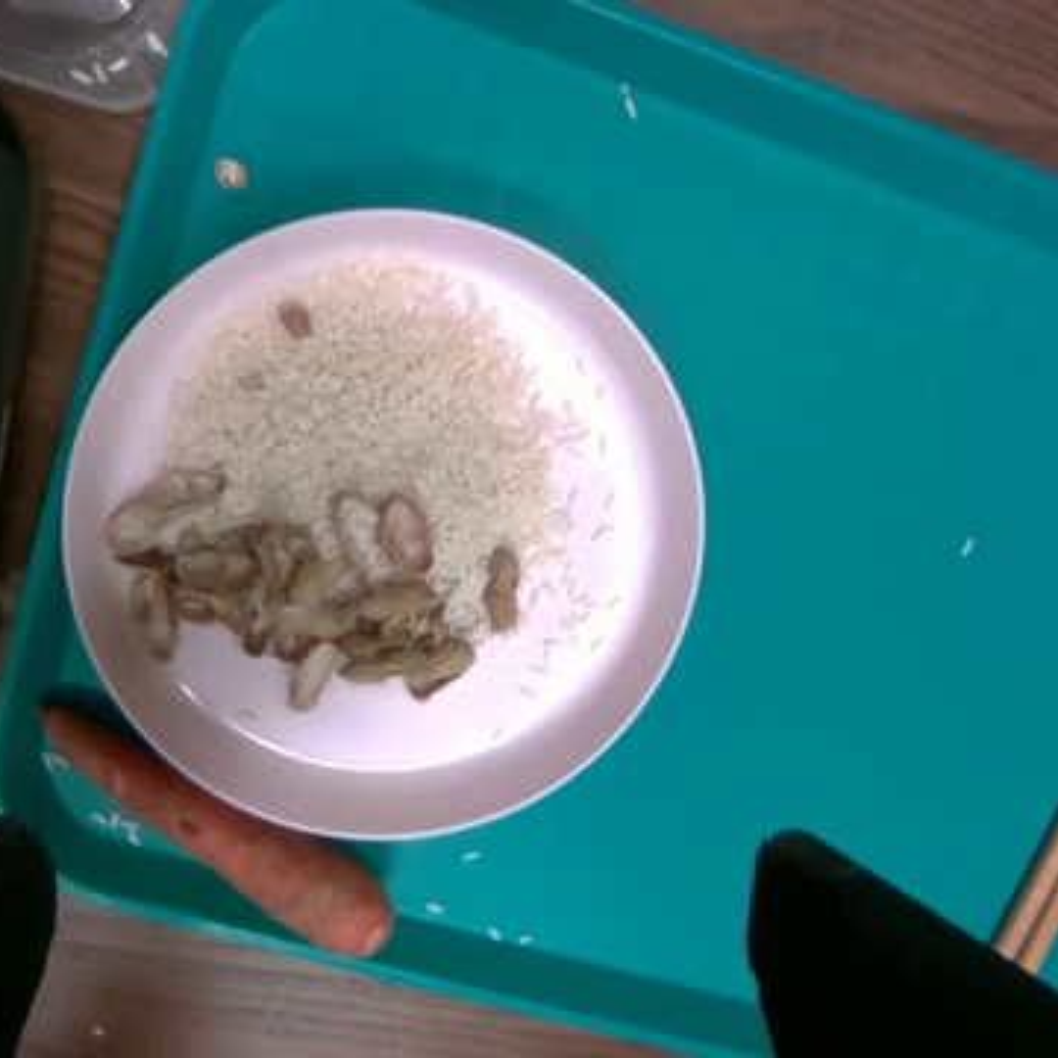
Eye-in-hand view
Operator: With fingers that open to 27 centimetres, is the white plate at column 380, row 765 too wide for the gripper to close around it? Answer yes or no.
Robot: no
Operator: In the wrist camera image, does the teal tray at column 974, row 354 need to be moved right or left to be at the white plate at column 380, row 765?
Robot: left
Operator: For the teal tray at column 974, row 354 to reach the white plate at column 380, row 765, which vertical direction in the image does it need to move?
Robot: down
